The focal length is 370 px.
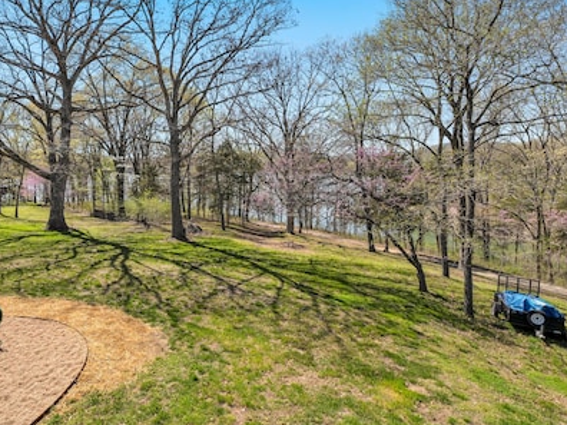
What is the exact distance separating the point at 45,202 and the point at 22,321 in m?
50.8

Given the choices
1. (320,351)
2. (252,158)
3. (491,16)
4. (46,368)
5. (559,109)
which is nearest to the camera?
(46,368)

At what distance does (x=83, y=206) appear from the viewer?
39822 millimetres

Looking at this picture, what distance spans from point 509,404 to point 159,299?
8.34 metres

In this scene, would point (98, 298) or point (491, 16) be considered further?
point (491, 16)

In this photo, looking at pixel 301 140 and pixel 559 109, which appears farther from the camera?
pixel 301 140

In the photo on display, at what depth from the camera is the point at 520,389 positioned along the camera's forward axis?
8.59 meters

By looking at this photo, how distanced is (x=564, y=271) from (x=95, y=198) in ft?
118

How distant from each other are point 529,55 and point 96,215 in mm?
31120

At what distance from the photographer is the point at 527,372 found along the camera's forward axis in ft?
31.3

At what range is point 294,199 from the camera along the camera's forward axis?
22422 millimetres

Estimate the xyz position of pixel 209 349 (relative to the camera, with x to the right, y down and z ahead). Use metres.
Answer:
(-1.67, 2.96, 8.06)

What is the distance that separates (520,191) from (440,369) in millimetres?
10794

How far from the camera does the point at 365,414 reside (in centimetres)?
659

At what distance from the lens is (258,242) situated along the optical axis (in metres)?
24.0

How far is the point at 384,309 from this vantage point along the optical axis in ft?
40.1

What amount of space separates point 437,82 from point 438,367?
9.54 meters

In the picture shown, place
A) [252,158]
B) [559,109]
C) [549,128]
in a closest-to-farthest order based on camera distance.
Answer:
[559,109] < [549,128] < [252,158]

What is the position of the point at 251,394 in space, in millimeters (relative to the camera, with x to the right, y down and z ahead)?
(-633, 3152, 6675)

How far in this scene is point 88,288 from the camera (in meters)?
11.0

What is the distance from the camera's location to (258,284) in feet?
43.7

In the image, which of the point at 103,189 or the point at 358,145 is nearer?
the point at 358,145

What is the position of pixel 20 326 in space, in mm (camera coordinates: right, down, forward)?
(-6329, 2761, 8137)
